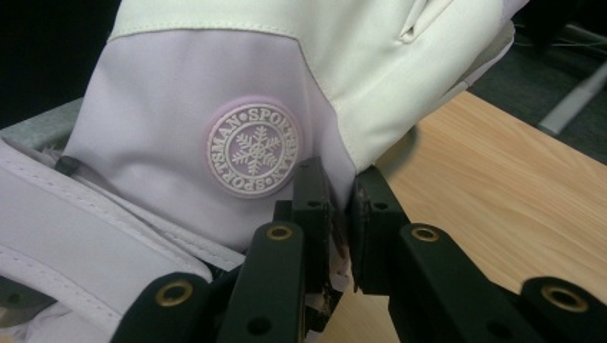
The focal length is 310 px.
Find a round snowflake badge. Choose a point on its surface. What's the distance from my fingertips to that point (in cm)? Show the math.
Where the fingertips would meet: pixel (327, 189), depth: about 11.2 cm
Round snowflake badge: pixel (252, 152), depth: about 9.1 cm
Ahead = object depth - fingertip depth = 9.1 - 11.2 = -2.1 cm
Right of the fingertips: about -2.4 cm
Down from the fingertips: about -1.2 cm
Distance = sqrt(ahead^2 + right^2 + down^2) = sqrt((-2.1)^2 + (-2.4)^2 + (-1.2)^2) = 3.4 cm
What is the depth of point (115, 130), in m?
0.088
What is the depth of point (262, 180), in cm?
9.5
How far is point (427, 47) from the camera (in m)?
0.088
